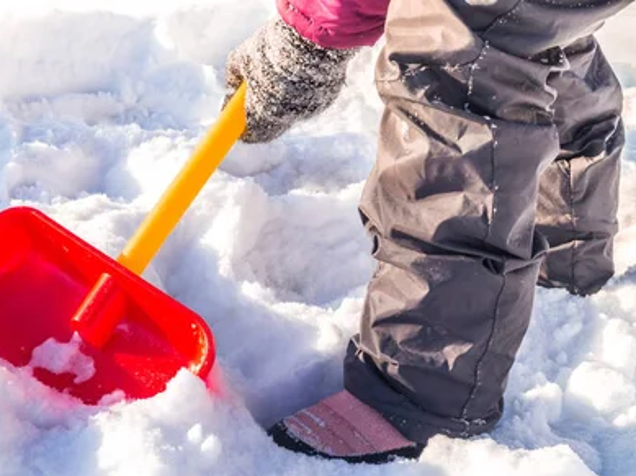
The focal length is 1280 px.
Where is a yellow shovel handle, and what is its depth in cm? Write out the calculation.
Location: (187, 185)
Endpoints: (128, 269), (246, 82)
Size in the image = √((246 - 128)² + (269 - 82)²) = 221 px
True size ≈ 16.6 cm
Distance from the camera = focal length · true size / size in the image = 1280 · 16.6 / 221 = 96.1 cm
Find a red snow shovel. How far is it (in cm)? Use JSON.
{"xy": [77, 293], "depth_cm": 93.0}
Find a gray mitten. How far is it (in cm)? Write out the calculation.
Location: (285, 79)
Endpoints: (228, 98), (355, 49)
Size in the image = √((355 - 228)² + (98 - 49)²) = 136 px
True size ≈ 10.3 cm
Distance from the camera = focal length · true size / size in the image = 1280 · 10.3 / 136 = 96.9 cm
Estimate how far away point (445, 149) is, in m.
0.81
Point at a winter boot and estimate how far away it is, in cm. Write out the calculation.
Location: (344, 432)
Endpoints: (272, 426), (422, 447)
Size in the image = √((422 - 272)² + (447 - 426)²) = 151 px
True size ≈ 10.4 cm
Distance from the camera = focal length · true size / size in the image = 1280 · 10.4 / 151 = 88.2 cm
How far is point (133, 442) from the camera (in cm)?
80.9
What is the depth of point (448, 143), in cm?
80.7
